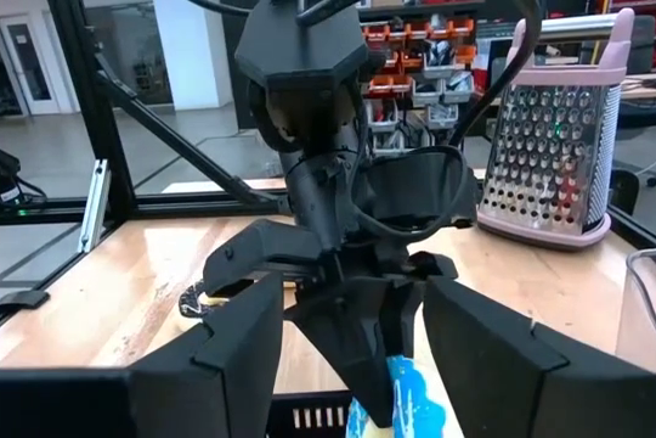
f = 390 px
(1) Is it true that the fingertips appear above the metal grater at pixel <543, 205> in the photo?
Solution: No.
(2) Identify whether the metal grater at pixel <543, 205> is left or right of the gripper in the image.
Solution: It's right for the metal grater at pixel <543, 205>.
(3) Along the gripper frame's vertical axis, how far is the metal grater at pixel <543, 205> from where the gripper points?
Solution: It's 9.1 centimetres down in the gripper's frame.
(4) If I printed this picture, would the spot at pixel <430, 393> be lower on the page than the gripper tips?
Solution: Yes.
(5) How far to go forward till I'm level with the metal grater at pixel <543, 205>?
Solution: 35.1 centimetres or so.
